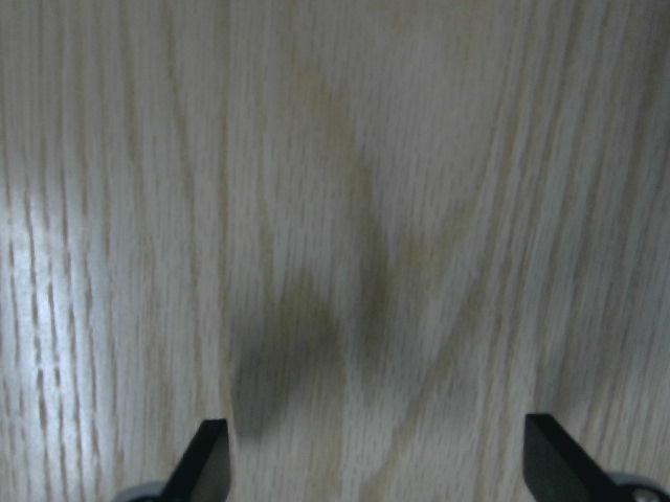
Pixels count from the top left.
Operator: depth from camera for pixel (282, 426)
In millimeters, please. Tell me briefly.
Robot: Pixel (282, 426) sits about 165 mm away.
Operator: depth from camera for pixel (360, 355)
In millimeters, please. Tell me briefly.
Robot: Pixel (360, 355) sits about 162 mm away.
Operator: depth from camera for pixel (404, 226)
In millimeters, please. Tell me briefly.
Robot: Pixel (404, 226) sits about 155 mm away.
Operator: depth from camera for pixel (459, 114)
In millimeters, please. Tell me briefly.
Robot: Pixel (459, 114) sits about 150 mm away.
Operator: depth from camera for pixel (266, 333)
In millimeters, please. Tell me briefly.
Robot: Pixel (266, 333) sits about 159 mm away.
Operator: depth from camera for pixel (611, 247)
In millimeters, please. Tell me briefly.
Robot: Pixel (611, 247) sits about 160 mm away.
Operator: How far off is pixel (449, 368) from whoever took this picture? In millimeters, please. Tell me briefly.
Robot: Somewhere near 165 mm.
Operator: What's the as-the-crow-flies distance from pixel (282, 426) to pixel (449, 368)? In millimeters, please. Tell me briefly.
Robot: Around 60 mm, point to point.
